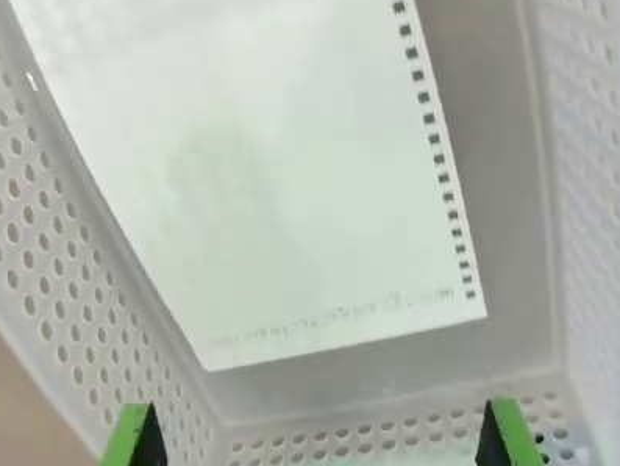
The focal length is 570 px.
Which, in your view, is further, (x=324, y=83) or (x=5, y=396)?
(x=5, y=396)

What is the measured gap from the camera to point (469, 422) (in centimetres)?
26.3

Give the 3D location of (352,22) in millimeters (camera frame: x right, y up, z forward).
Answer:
(14, 73, 188)

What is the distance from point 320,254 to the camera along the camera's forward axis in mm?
238

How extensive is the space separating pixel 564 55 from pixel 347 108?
0.080 meters

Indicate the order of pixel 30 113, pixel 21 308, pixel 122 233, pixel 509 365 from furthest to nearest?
pixel 509 365
pixel 122 233
pixel 30 113
pixel 21 308

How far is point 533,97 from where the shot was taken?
194 mm

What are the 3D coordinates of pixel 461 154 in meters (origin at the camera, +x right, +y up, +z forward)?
(0.057, 0.030, 0.210)

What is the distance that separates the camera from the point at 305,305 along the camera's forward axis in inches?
9.94

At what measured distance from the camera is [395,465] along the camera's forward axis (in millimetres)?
258

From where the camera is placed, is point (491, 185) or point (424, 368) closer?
point (491, 185)

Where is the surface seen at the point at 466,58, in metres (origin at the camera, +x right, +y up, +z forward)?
(0.055, 0.062, 0.190)

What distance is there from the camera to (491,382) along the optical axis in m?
0.272

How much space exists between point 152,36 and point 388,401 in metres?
0.207

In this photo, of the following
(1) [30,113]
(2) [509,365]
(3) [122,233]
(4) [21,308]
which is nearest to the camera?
(4) [21,308]

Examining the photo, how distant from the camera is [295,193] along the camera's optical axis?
224 mm

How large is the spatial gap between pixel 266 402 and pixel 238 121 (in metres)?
0.155

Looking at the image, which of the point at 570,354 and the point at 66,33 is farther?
the point at 570,354

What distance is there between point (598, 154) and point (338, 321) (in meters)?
0.140

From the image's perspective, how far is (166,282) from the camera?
250 millimetres

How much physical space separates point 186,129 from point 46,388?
0.110m

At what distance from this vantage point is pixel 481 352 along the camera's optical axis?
0.860 ft

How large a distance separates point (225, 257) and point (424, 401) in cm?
12.7
